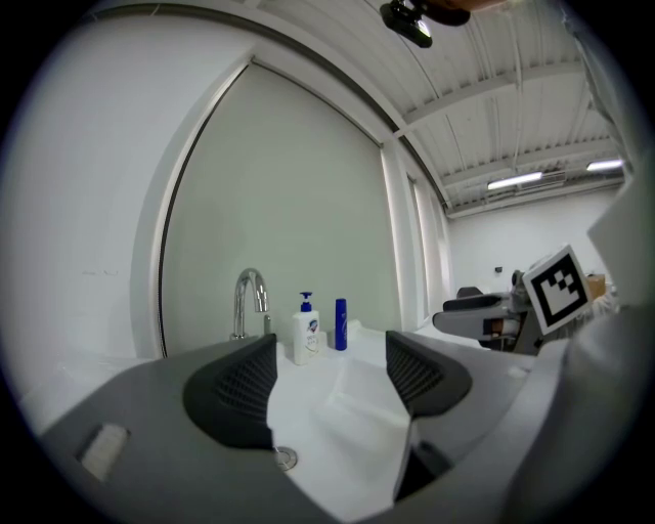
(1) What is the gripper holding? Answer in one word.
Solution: Nothing
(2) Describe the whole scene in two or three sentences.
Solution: A gripper with two black ribbed fingers points toward a white sink with a chrome faucet, with a white pump bottle and a blue cylindrical container standing at the back. Behind the sink is a large pale greenish panel set in a white wall. To the right, a black-and-white square marker and some equipment are visible under a white ceiling with lit strip lights.
(3) Give me the range from the camera to the spot at pixel (464,227). [cm] Format: JSON
Solution: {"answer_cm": 319}
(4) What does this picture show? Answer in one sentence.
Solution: It shows a wide-angle view from a gripper facing a white sink with a faucet, a pump bottle and a blue cylinder.
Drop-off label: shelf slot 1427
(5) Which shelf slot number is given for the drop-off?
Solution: Slot 1427
(6) How much farther into the scene does the spot at pixel (379,280) lie than the pump bottle at (304,333), in cm? Format: JSON
Solution: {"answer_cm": 70}
